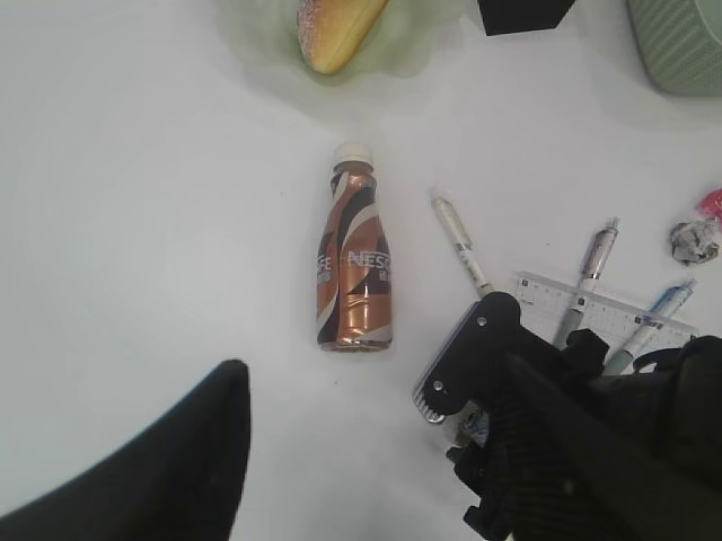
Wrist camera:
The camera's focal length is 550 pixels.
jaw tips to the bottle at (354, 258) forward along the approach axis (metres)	0.276
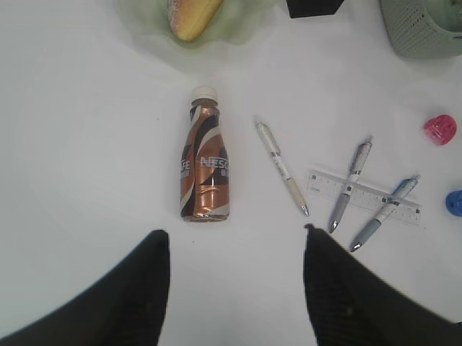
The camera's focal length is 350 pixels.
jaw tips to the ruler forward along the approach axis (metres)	0.329
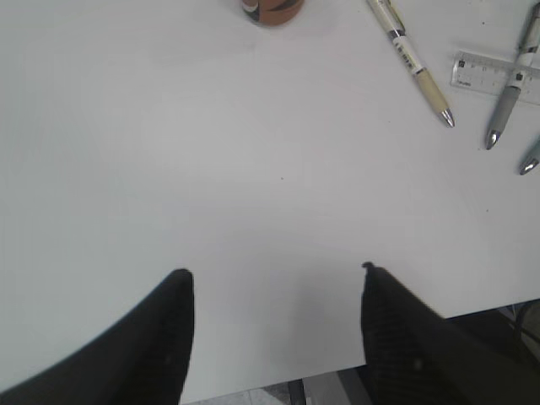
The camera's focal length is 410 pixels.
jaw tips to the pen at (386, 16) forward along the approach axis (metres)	0.275
